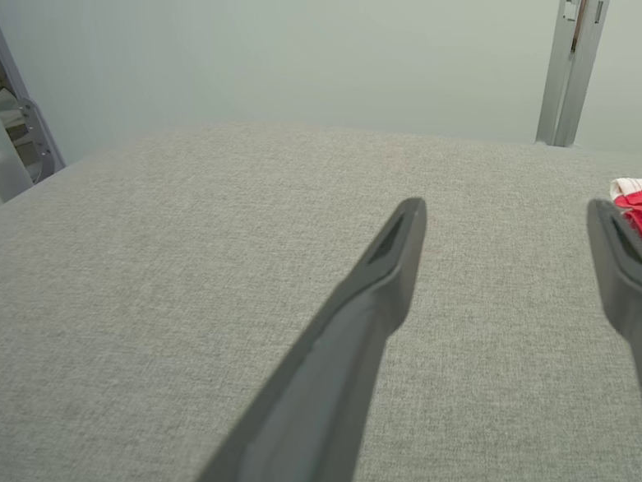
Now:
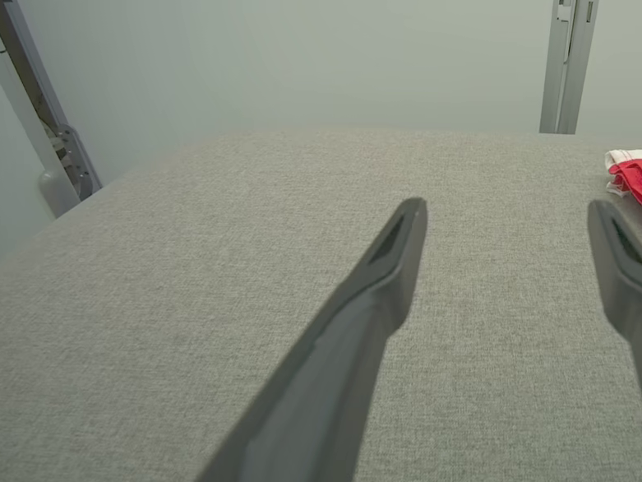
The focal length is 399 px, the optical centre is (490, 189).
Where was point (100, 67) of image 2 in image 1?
[64, 38]
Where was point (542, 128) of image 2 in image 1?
[539, 133]
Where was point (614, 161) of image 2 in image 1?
[621, 192]
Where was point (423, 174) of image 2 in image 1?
[399, 194]
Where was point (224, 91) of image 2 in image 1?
[198, 73]
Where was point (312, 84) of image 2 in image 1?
[294, 71]
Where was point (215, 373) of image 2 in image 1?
[106, 466]
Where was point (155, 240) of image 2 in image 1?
[70, 265]
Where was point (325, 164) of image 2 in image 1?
[288, 173]
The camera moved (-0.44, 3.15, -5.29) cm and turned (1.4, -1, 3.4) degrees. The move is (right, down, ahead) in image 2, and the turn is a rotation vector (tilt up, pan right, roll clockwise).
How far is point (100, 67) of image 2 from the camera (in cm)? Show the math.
Same point in image 1: (64, 38)
Lens distortion: too large to triangulate
Depth ≈ 75.0 cm
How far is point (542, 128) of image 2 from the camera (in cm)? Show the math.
Same point in image 1: (539, 133)
Lens distortion: small
Corrected for the turn = (539, 133) rotated by (-1.4, 1, -3.4) degrees = (543, 140)
Shift in y = 140 − 128 = 12 px
Pixels from centre = 140 − 189 = -49 px
Depth = (focal length × move down − pixels from centre × move ahead) ÷ shift = (399 × 3.15 − (-49) × (-5.29)) ÷ 12 = (1256.85 − 259.21) ÷ 12 = 997.64 ÷ 12 = 83.1 cm
